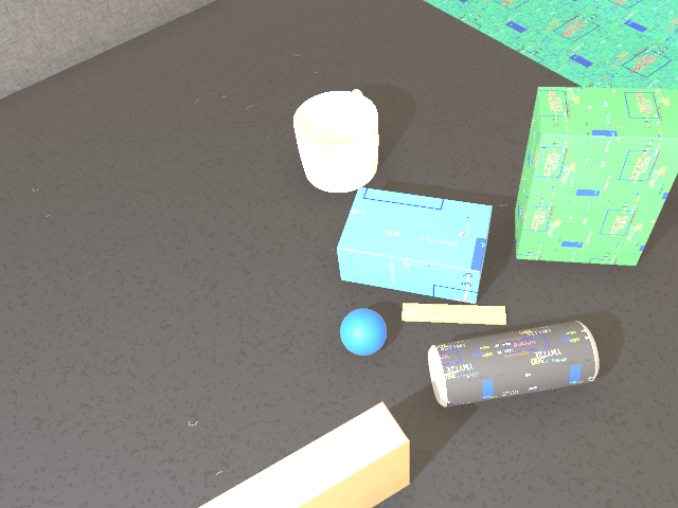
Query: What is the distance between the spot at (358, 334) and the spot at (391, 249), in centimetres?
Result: 9.1 centimeters
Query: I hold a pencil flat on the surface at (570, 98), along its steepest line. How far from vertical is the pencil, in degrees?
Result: 90 deg
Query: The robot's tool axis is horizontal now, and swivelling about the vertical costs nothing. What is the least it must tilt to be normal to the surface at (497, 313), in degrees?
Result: 90 deg
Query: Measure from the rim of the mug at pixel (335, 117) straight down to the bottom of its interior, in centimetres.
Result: 7.0 centimeters
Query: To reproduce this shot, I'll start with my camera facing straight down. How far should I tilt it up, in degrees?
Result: 39 deg
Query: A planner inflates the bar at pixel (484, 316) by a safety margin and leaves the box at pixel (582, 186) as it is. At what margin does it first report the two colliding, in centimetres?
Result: 6.3 centimeters
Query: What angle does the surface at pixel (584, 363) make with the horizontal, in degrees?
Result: 49 deg
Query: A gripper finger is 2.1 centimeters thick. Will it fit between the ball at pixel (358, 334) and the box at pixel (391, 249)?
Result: Yes
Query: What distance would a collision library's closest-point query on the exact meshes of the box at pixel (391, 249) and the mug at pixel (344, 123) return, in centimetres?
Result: 4.4 centimeters
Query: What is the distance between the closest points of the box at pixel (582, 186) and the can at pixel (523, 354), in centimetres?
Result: 9.2 centimeters
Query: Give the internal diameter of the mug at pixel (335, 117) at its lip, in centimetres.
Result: 9.0 centimeters
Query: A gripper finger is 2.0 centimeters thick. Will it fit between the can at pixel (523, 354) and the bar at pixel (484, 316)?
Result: Yes
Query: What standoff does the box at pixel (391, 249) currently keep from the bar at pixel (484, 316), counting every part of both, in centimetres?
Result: 0.4 centimeters
